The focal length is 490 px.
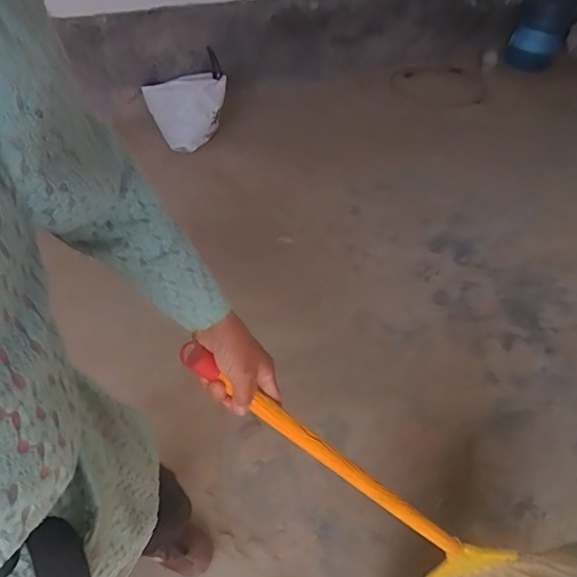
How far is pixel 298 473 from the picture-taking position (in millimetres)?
1179

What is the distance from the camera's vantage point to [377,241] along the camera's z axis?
1.61m

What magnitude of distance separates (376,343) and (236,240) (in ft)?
1.91

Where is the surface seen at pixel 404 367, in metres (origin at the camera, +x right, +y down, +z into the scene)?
(0.322, 0.220, 1.362)

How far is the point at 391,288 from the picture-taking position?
60.57 inches

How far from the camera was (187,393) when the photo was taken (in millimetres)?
1304

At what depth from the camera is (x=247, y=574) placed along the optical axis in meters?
1.06

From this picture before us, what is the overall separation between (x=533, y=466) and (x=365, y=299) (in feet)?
2.05

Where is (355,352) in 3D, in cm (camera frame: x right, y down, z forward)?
(18.6, 17.8, 136.9)

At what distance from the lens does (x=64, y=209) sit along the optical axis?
1.001 ft

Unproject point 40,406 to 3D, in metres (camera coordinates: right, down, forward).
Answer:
(-0.134, 0.063, 0.264)

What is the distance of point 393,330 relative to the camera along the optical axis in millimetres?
1458

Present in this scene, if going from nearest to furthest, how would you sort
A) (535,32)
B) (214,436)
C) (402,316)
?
1. (214,436)
2. (402,316)
3. (535,32)

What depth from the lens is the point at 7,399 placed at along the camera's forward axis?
23.6 centimetres

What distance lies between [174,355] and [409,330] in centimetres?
68.2

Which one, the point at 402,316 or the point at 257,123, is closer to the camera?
the point at 402,316

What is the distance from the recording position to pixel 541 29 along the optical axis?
1.59 m

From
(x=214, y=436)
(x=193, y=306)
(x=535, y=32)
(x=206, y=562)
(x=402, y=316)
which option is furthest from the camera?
(x=535, y=32)

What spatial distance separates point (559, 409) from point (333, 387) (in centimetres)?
60.1

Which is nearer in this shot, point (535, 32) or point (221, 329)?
point (221, 329)

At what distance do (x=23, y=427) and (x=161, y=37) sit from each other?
187.8 centimetres

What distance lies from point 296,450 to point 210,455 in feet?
0.73

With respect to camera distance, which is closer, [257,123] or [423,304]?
[423,304]
